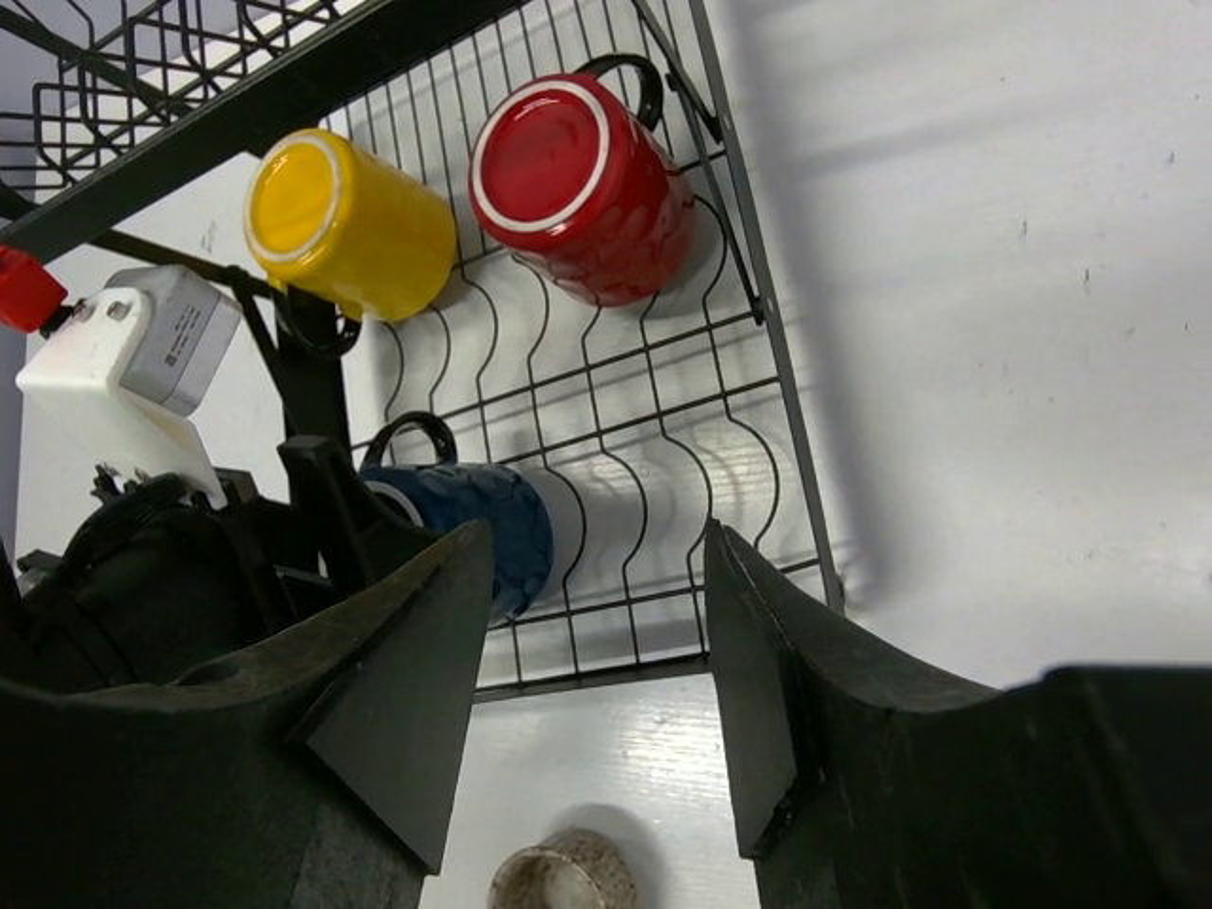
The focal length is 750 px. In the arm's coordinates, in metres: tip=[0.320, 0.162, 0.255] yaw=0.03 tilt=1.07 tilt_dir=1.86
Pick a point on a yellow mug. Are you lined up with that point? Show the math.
Yellow mug: at (343, 228)
Where the gripper would land if lowered vertically: (823, 547)
Error right in the image ~ -0.217 m
Error up in the image ~ 0.163 m
Image right, in the arm's axes = (cos(yaw), sin(yaw)) = (cos(0.03), sin(0.03)) = (1.000, 0.030)
Image up, in the arm's axes = (-sin(yaw), cos(yaw)) = (-0.030, 1.000)
Move = error right * image right + error up * image up = -0.217 * (1.000, 0.030) + 0.163 * (-0.030, 1.000) = (-0.222, 0.156) m
New position = tip + move = (0.320, 0.162) + (-0.222, 0.156) = (0.098, 0.318) m
Length of the move = sqrt((-0.222)**2 + 0.156**2) = 0.271 m
Lined up (within 0.02 m)? 0.271 >= 0.02, so no
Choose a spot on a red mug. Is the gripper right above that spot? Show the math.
Red mug: at (578, 190)
Where the gripper would land if lowered vertically: (823, 547)
Error right in the image ~ -0.078 m
Error up in the image ~ 0.150 m
Image right, in the arm's axes = (cos(yaw), sin(yaw)) = (cos(0.03), sin(0.03)) = (1.000, 0.030)
Image up, in the arm's axes = (-sin(yaw), cos(yaw)) = (-0.030, 1.000)
Move = error right * image right + error up * image up = -0.078 * (1.000, 0.030) + 0.150 * (-0.030, 1.000) = (-0.083, 0.148) m
New position = tip + move = (0.320, 0.162) + (-0.083, 0.148) = (0.237, 0.310) m
Length of the move = sqrt((-0.083)**2 + 0.148**2) = 0.170 m
Lined up (within 0.02 m)? 0.170 >= 0.02, so no
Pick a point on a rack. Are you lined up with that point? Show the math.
Rack: at (650, 415)
Where the gripper would land if lowered vertically: (823, 547)
Error right in the image ~ -0.091 m
Error up in the image ~ 0.071 m
Image right, in the arm's axes = (cos(yaw), sin(yaw)) = (cos(0.03), sin(0.03)) = (1.000, 0.030)
Image up, in the arm's axes = (-sin(yaw), cos(yaw)) = (-0.030, 1.000)
Move = error right * image right + error up * image up = -0.091 * (1.000, 0.030) + 0.071 * (-0.030, 1.000) = (-0.093, 0.068) m
New position = tip + move = (0.320, 0.162) + (-0.093, 0.068) = (0.227, 0.230) m
Length of the move = sqrt((-0.093)**2 + 0.068**2) = 0.115 m
Lined up (within 0.02 m)? 0.115 >= 0.02, so no
